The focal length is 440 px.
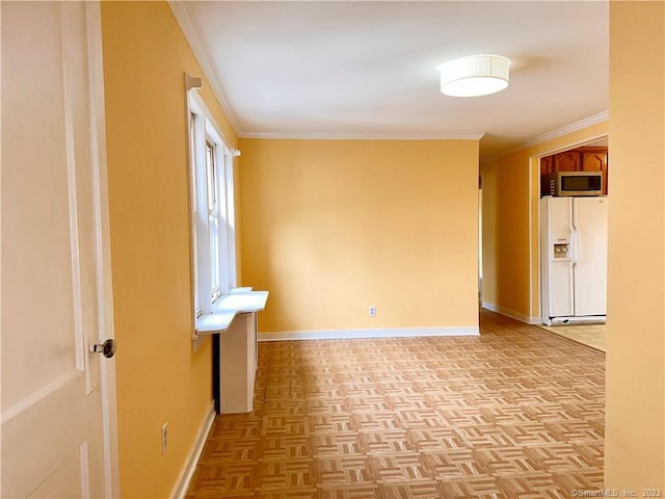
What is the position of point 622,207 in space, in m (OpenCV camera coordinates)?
(0.97, -0.14, 1.47)

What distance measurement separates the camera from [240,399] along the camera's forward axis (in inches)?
125

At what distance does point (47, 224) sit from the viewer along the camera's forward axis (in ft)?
3.16

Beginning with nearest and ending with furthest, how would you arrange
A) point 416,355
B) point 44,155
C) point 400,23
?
point 44,155 < point 400,23 < point 416,355

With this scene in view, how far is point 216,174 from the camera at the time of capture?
3.96 metres

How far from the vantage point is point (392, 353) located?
471 centimetres

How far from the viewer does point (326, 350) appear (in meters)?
4.84

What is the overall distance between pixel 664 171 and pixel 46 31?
1.67m

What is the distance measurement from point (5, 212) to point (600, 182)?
6.56m

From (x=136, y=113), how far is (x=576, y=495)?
2.59m

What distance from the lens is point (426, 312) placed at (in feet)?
18.3

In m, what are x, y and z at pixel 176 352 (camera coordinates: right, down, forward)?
(-0.75, 0.50, 2.12)

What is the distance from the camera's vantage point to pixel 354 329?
17.9 feet

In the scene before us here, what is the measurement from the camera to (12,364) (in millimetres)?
837

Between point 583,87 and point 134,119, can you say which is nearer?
point 134,119

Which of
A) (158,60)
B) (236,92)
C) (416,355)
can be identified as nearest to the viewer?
(158,60)

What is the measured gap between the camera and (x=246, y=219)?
5.30 metres

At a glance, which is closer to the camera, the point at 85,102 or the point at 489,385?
the point at 85,102

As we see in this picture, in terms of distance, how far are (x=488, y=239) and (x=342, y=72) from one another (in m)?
4.85

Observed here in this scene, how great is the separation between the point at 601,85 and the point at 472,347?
284 cm

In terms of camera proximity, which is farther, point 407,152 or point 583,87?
point 407,152

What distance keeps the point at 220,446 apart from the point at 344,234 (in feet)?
10.5

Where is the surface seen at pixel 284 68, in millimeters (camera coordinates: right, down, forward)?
(-343, -1285, 3121)
